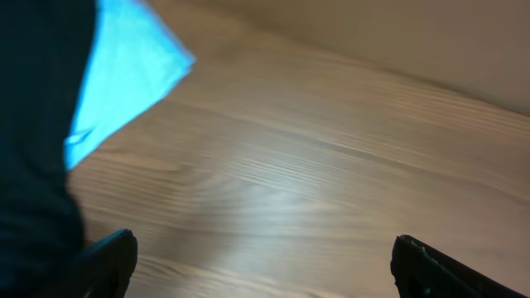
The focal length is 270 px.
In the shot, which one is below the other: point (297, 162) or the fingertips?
the fingertips
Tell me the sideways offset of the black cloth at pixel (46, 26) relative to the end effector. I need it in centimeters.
28.4 cm to the left
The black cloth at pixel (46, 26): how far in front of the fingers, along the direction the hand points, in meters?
0.308 m
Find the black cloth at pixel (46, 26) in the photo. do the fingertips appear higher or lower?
lower
